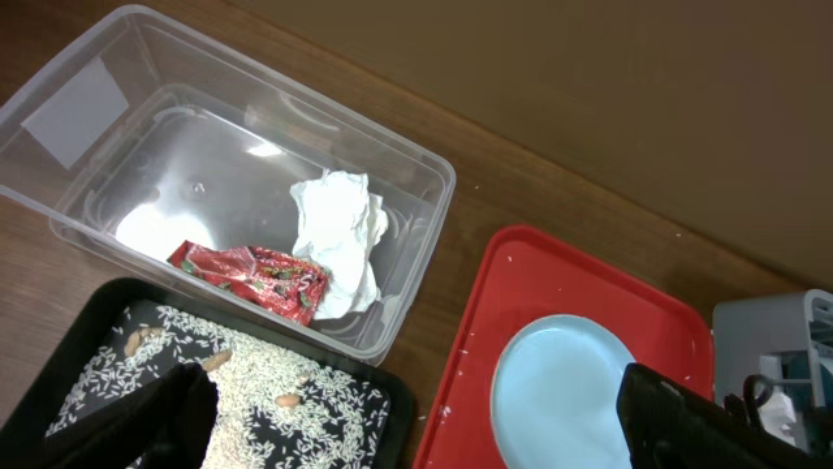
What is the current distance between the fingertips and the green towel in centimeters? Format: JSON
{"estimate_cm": null}
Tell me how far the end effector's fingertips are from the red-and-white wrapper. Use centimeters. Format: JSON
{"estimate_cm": 31.7}
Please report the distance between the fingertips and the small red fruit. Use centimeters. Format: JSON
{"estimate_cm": null}
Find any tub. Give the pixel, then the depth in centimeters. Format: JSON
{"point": [430, 176], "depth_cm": 39.9}
